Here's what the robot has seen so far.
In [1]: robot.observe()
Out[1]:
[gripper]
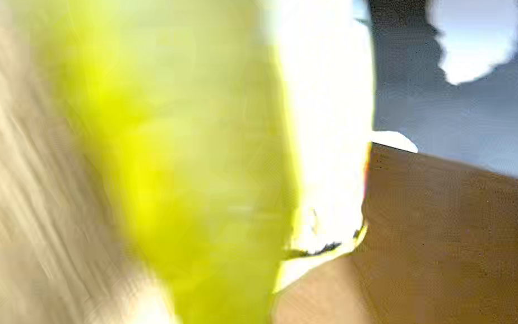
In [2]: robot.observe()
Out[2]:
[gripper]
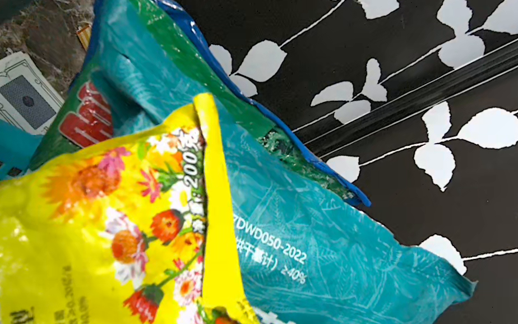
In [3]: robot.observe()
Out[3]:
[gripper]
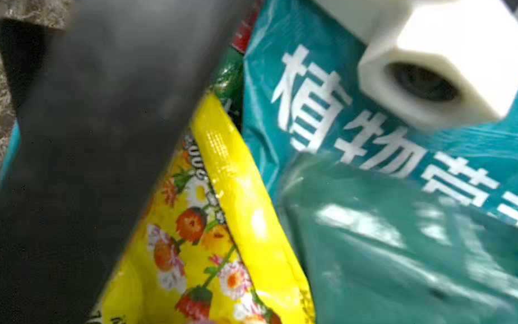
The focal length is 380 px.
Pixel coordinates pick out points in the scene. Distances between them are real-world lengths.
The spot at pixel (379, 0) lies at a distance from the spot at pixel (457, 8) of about 2 cm.
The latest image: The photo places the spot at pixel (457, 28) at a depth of 7 cm.
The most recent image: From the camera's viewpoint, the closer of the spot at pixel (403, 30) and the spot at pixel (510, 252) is the spot at pixel (403, 30).
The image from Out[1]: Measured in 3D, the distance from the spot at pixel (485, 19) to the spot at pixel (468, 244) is 16 cm.
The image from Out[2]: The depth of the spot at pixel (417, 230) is 68 cm.
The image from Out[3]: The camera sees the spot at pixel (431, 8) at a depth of 8 cm.
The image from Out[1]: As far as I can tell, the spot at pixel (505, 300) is 21 cm from the camera.
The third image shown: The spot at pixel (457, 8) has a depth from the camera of 8 cm.
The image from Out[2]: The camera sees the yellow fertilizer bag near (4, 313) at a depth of 7 cm.
